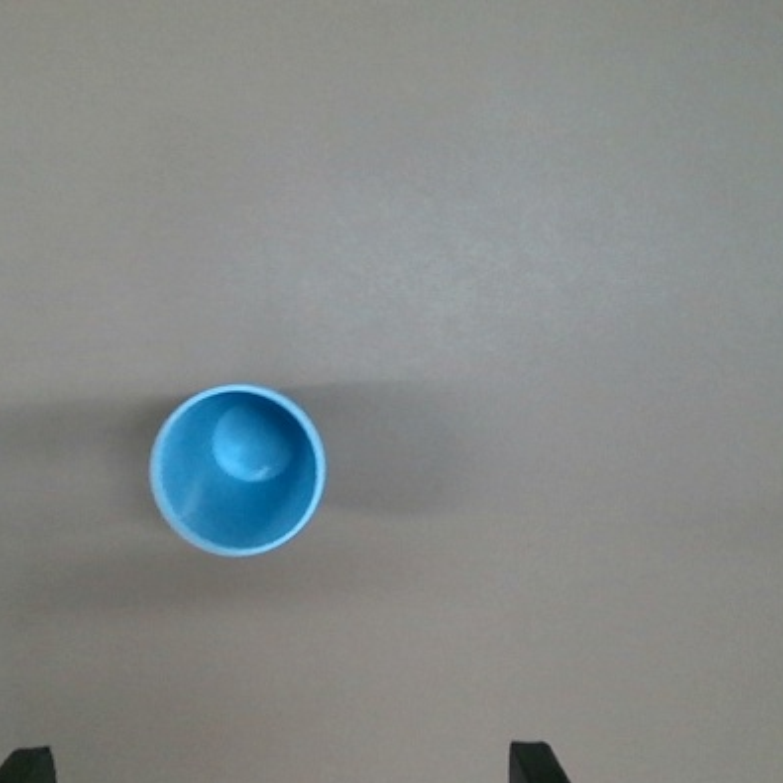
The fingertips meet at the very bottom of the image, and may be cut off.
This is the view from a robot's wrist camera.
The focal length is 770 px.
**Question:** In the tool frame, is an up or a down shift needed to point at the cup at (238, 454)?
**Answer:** Up.

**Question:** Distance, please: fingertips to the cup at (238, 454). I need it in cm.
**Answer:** 30.7 centimeters.

